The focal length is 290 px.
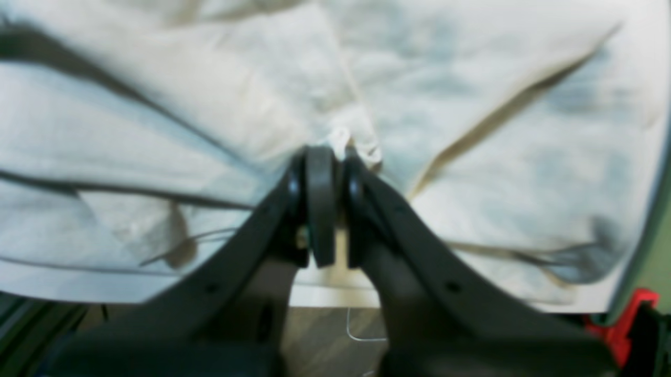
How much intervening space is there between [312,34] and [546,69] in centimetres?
10.3

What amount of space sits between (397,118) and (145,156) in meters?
0.102

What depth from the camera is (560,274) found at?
15.8cm

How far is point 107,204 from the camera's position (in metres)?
0.113

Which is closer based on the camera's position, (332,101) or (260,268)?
(260,268)

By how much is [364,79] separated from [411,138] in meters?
0.032

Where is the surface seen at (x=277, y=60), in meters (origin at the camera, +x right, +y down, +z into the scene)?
(-0.022, -0.049, 0.108)

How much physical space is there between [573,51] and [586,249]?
0.103 m

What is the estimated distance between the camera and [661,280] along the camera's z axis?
188 millimetres

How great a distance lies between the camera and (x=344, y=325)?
3.493 ft

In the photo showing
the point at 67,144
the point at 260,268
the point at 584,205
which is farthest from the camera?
the point at 584,205

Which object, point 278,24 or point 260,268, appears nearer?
point 260,268

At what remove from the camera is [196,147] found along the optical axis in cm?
11.6

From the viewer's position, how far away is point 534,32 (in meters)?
0.125

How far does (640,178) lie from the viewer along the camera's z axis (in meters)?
0.161

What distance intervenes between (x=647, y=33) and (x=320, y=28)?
0.539ft

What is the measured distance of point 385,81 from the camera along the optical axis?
0.387 ft

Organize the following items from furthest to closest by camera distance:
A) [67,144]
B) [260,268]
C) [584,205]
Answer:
[584,205], [67,144], [260,268]

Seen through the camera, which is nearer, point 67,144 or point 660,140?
point 67,144

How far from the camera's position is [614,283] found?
0.179 m

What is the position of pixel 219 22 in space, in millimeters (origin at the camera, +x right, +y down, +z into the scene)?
(-43, -61, 105)

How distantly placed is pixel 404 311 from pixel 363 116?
3.03 inches

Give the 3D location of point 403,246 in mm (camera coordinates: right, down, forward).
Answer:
(16, 14, 69)
